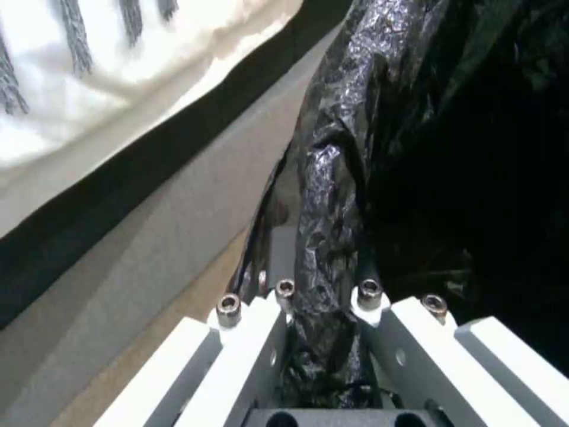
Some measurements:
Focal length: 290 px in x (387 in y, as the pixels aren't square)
Q: Depth comparison between point (98, 274) and point (21, 200): which is farther?
A: Point (98, 274).
Q: Depth comparison between point (351, 136) and point (199, 182): which is farther?
A: Point (199, 182).
Q: Depth comparison between point (159, 219) and point (173, 371): which is farther?
A: Point (159, 219).
Q: Determine the distance from point (199, 182) to point (98, 274). Roughly is fine.
A: 17 cm.
